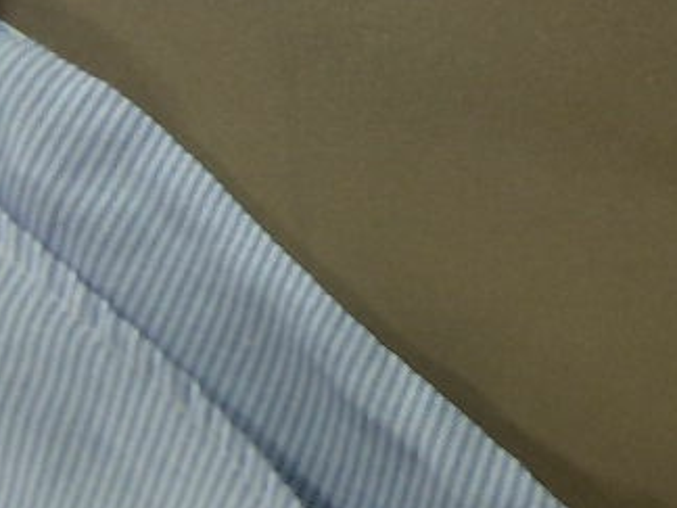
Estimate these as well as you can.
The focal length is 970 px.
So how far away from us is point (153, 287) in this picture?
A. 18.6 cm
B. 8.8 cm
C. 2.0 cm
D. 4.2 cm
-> A
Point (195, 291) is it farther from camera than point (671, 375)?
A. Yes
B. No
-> A
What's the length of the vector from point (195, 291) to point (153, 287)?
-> 0.8 cm
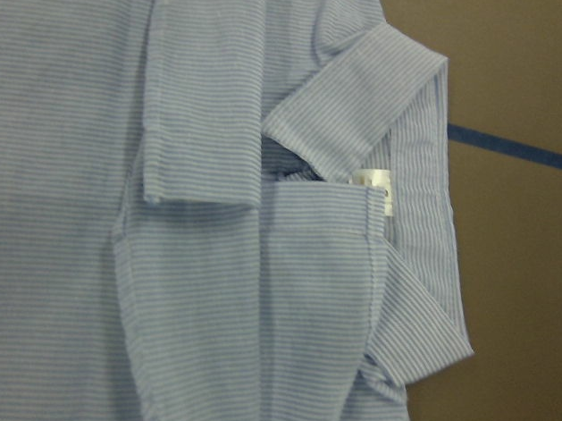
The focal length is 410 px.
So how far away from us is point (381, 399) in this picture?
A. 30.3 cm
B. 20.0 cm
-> B
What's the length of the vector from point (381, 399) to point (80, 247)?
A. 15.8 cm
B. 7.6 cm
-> A
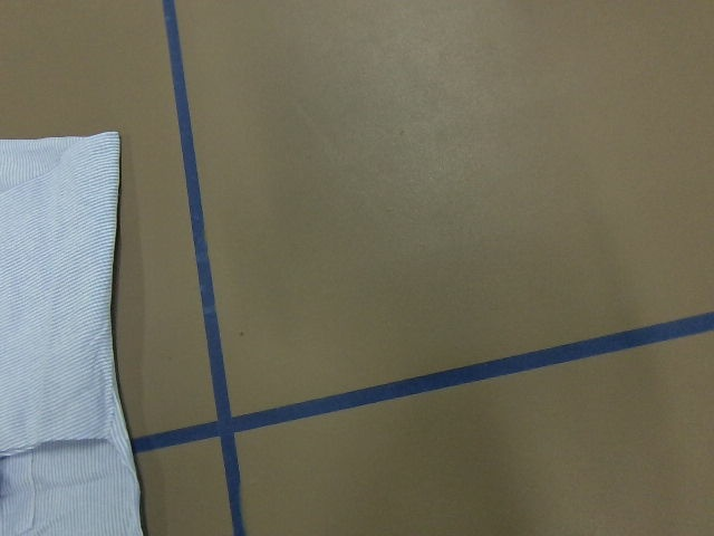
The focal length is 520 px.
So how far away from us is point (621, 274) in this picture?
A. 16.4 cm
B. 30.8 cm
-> B
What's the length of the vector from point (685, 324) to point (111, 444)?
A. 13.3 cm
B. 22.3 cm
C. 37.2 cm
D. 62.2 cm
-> C
